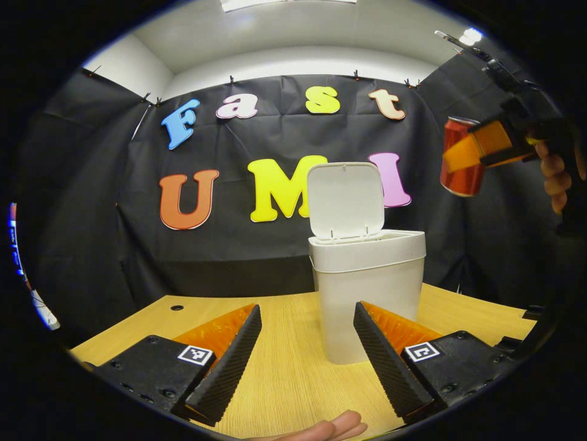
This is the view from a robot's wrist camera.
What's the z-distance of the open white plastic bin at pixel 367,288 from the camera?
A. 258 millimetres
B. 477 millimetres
A
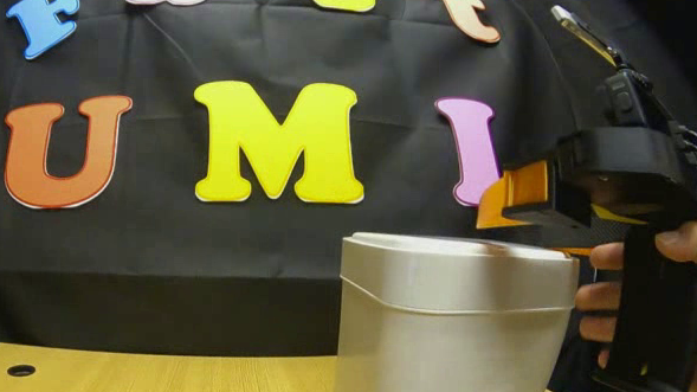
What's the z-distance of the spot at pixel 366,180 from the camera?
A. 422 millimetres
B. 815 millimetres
B
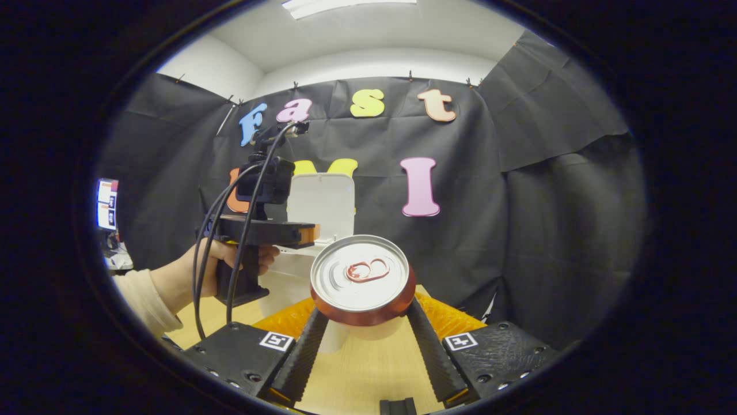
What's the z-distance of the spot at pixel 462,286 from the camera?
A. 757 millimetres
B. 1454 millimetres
A
